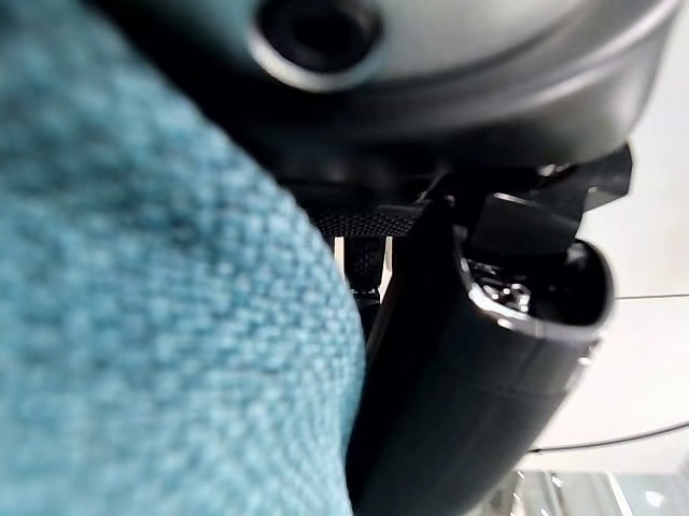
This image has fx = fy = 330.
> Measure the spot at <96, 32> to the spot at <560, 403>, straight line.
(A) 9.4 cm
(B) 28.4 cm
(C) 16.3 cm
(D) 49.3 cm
(A) 9.4 cm
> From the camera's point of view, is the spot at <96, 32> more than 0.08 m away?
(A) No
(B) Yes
(A) No
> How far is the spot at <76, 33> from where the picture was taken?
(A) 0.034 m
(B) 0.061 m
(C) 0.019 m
(A) 0.034 m
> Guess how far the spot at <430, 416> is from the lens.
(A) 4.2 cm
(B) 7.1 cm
(B) 7.1 cm
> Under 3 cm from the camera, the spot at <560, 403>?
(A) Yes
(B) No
(B) No
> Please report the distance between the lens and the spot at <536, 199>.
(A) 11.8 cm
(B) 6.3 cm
(B) 6.3 cm
